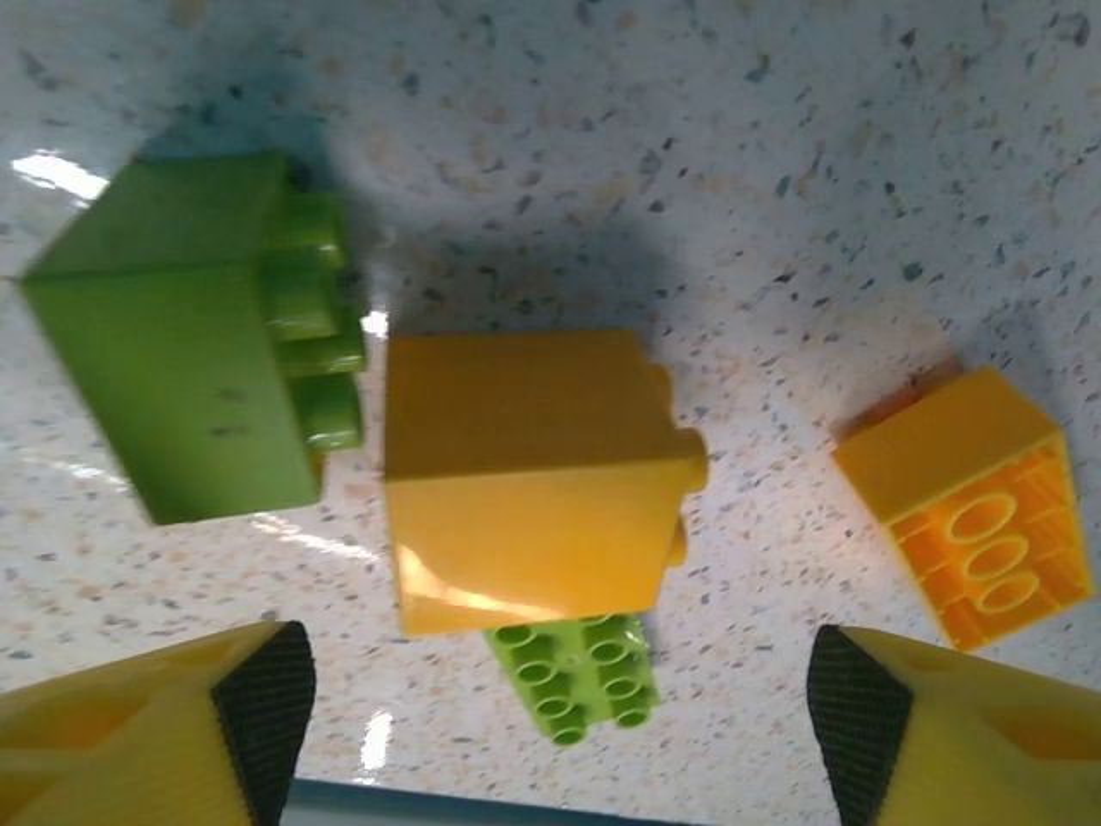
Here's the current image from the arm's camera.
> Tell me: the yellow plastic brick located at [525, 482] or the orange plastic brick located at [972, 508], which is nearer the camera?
The yellow plastic brick.
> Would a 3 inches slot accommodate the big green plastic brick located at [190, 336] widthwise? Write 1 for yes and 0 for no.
1
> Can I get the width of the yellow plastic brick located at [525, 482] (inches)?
About 1.6 inches.
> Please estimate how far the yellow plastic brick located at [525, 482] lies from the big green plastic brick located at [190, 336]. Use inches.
About 1.6 inches.
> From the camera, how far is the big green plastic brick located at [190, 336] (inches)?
About 2.4 inches.
